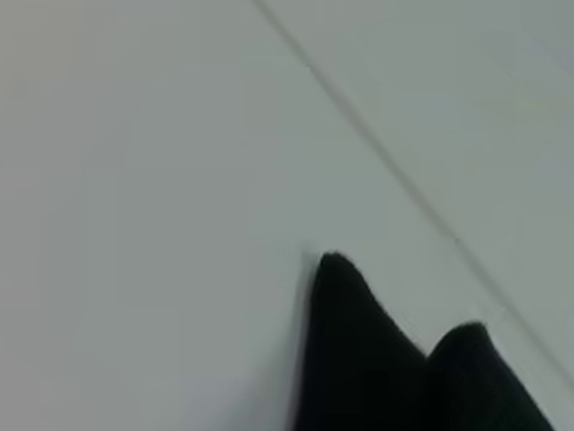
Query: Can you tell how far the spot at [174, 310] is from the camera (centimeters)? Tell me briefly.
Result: The z-distance from the camera to the spot at [174, 310] is 27.2 centimeters.
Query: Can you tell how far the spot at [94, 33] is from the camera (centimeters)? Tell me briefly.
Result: The z-distance from the camera to the spot at [94, 33] is 30.4 centimeters.
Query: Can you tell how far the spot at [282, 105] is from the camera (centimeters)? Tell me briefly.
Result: The z-distance from the camera to the spot at [282, 105] is 36.7 centimeters.
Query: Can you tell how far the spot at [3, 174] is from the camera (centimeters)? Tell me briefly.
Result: The z-distance from the camera to the spot at [3, 174] is 25.0 centimeters.
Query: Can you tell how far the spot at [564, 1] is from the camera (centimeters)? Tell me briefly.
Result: The z-distance from the camera to the spot at [564, 1] is 72.8 centimeters.
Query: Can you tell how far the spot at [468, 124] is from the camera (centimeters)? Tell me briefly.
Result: The z-distance from the camera to the spot at [468, 124] is 48.9 centimeters.
